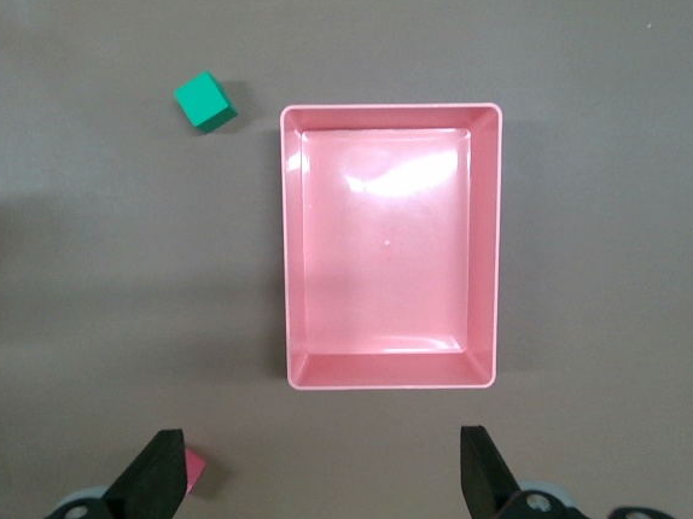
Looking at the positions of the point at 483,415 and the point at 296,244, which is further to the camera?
the point at 483,415

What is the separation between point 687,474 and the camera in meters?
0.646

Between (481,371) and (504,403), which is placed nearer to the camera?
(481,371)

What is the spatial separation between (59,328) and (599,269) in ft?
2.432

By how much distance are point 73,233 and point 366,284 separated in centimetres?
40.1

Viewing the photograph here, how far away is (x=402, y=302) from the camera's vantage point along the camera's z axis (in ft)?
2.066

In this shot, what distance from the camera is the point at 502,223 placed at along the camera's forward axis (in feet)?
2.009

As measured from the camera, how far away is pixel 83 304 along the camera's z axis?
644mm

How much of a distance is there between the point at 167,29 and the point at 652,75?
0.619m

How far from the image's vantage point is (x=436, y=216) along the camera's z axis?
2.013ft

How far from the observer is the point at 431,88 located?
1.950 ft

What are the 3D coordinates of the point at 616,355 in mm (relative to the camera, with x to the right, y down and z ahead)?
(370, 132, 628)

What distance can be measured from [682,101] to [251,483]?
77.5 cm

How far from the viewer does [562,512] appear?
9.9 cm

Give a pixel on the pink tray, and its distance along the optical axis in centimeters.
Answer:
[391,115], 54.4 centimeters

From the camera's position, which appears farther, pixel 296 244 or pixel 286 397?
pixel 286 397

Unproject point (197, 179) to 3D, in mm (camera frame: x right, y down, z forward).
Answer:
(-196, -106, 618)

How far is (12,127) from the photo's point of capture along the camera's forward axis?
61.7 centimetres
